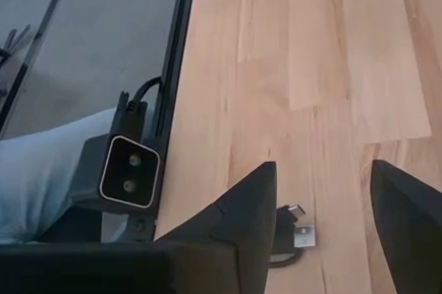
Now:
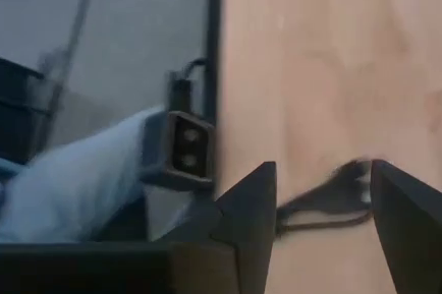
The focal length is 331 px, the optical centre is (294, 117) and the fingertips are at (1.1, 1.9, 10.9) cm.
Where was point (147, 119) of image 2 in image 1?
[87, 140]
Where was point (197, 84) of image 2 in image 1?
[151, 104]
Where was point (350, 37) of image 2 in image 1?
[301, 78]
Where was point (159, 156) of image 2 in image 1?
[97, 180]
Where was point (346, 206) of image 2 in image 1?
[278, 248]
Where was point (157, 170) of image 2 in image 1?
[93, 194]
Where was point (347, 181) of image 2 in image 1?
[284, 223]
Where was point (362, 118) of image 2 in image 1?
[301, 163]
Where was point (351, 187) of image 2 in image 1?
[287, 230]
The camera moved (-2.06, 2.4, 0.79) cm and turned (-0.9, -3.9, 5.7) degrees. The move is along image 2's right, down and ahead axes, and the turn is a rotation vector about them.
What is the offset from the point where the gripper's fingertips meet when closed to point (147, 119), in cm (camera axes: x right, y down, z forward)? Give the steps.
Match in image 1: (87, 140)
Lens distortion: small
Without the rotation = (87, 140) rotated by (0.9, 3.9, -5.7) degrees = (120, 153)
Disparity in y = 153 - 119 = 34 px
Pixels from centre = 153 - 117 = 36 px
Depth = (focal length * move down - pixels from centre * move ahead) / disparity = (331 * 2.4 - 36 * 0.79) / 34 = (794.4 - 28.44) / 34 = 765.96 / 34 = 22.5 cm
Right of the camera = (x - centre x) * depth / focal length = (147 - 294) * 22.5 / 331 = -10.0 cm
Down from the camera = (y - centre y) * depth / focal length = (119 - 117) * 22.5 / 331 = 0.1 cm
Offset = (right, down, depth) - fingertips = (-10.0, 0.1, 22.5) - (1.1, 1.9, 10.9) = (-11.1, -1.8, 11.6) cm
Between the fingers? no
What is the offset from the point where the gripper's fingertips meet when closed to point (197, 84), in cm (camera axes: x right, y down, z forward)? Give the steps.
Match in image 1: (151, 104)
Lens distortion: small
Without the rotation = (151, 104) rotated by (0.9, 3.9, -5.7) degrees = (176, 112)
Disparity in y = 112 - 84 = 28 px
Pixels from centre = 112 - 117 = -5 px
Depth = (focal length * move down - pixels from centre * move ahead) / disparity = (331 * 2.4 - (-5) * 0.79) / 28 = (794.4 - (-3.95)) / 28 = 798.35 / 28 = 28.5 cm
Right of the camera = (x - centre x) * depth / focal length = (197 - 294) * 28.5 / 331 = -8.4 cm
Down from the camera = (y - centre y) * depth / focal length = (84 - 117) * 28.5 / 331 = -2.8 cm
Offset = (right, down, depth) - fingertips = (-8.4, -2.8, 28.5) - (1.1, 1.9, 10.9) = (-9.5, -4.7, 17.6) cm
Between the fingers? no
